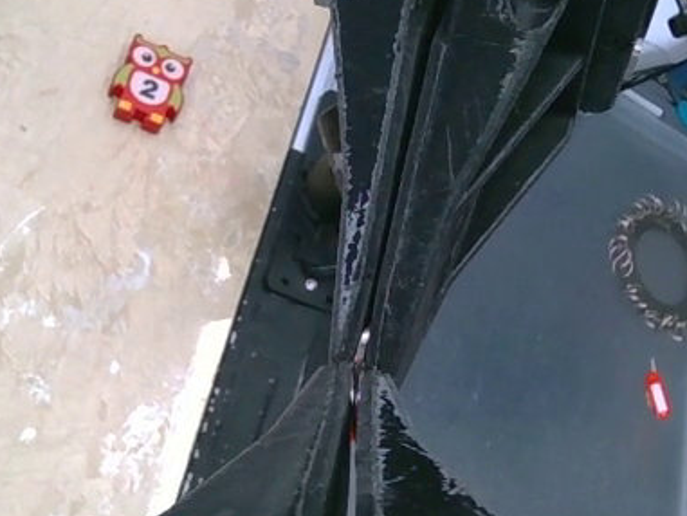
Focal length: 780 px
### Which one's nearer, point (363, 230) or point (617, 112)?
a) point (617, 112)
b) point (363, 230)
b) point (363, 230)

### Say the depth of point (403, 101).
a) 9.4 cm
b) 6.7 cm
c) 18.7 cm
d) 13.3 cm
d) 13.3 cm

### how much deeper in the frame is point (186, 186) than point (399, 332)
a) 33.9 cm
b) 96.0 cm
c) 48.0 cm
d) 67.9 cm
c) 48.0 cm

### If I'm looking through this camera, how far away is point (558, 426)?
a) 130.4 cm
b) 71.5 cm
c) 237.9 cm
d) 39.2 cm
b) 71.5 cm

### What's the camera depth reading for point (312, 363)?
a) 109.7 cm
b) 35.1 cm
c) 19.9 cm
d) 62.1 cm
d) 62.1 cm

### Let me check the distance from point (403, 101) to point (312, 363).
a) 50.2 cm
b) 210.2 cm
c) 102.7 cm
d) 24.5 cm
a) 50.2 cm

